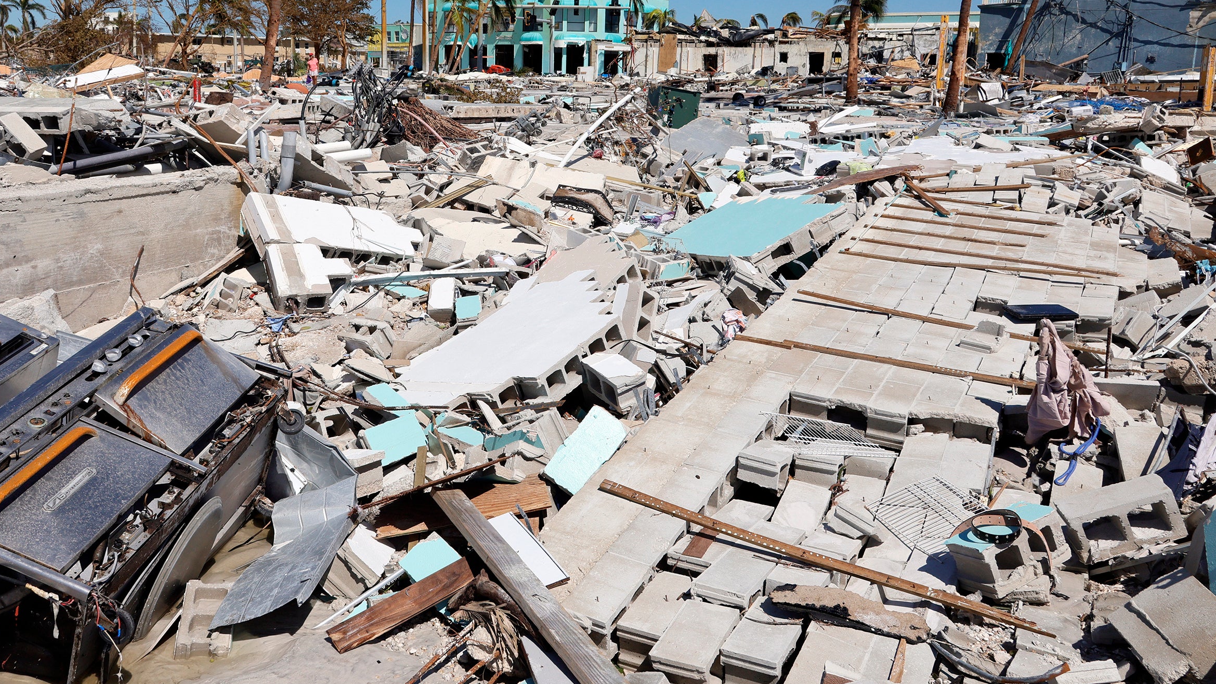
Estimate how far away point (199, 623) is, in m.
4.109
